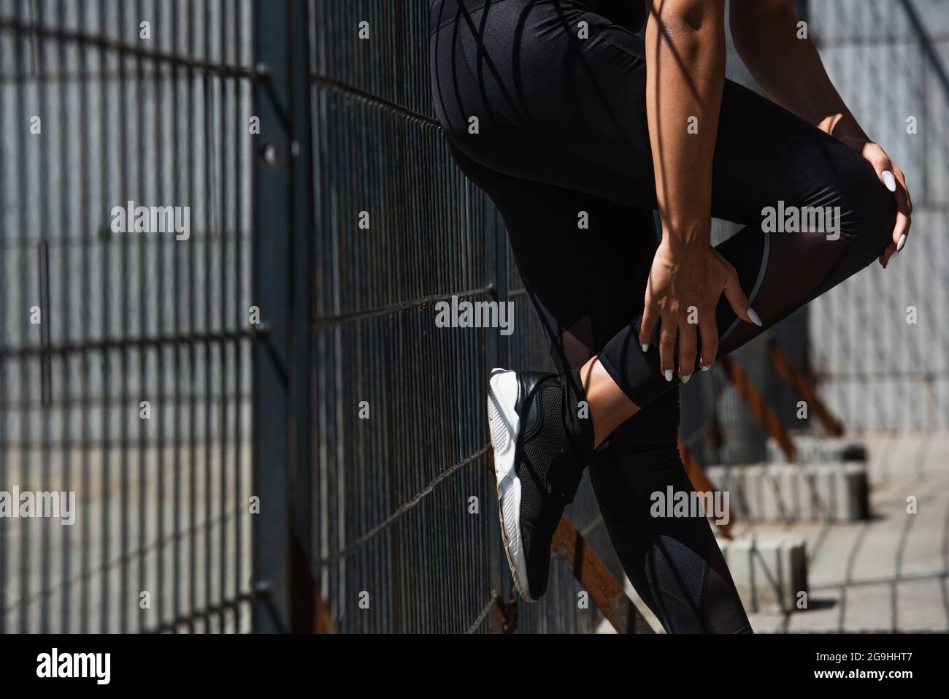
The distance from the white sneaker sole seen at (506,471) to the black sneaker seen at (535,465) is 0.05 m.
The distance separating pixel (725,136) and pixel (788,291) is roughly 0.17 m.
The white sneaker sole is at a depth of 2.13 m.
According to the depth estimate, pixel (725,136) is 1.98 m from the camera.
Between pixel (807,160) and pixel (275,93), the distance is 0.55 m.
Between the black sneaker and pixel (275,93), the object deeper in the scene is the black sneaker.
